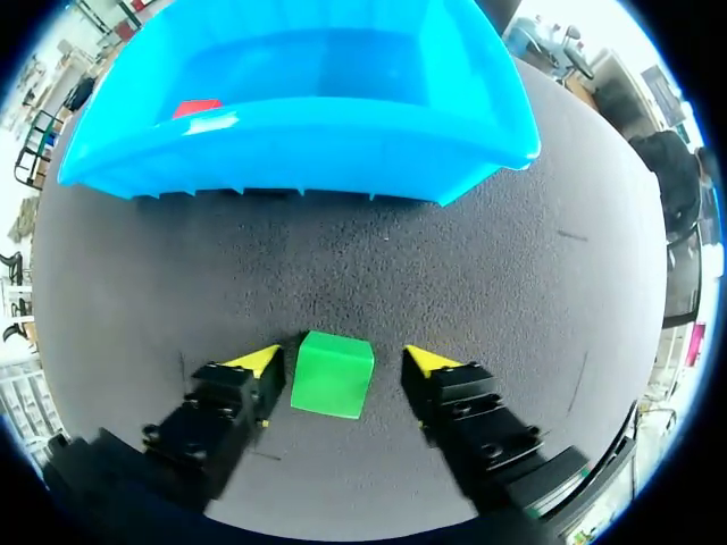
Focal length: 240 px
1. Determine the distance from the green cube at (333,371) to the red cube at (193,108). Give it in centimetres. Leave out the unit.
14.8
2. Depth-wise, the spot at (320,151) or the spot at (465,269): which comes first?
spot at (320,151)
3. Say the depth of the green cube at (333,371). Give it in centimetres. Leave out the unit.
8.7
4. Out of the spot at (552,237) and the red cube at (193,108), which is closer in?
red cube at (193,108)
5. Checking: how far is the spot at (552,237) from the spot at (550,275) in centimetres? Leave out the unit.
2.5
6. What is the depth value of the spot at (181,380) in centimetres? Leave out the unit.
11.4
7. How far off is the spot at (550,275) from whoever took this picture in centimetres? Leave out the unit.
11.6
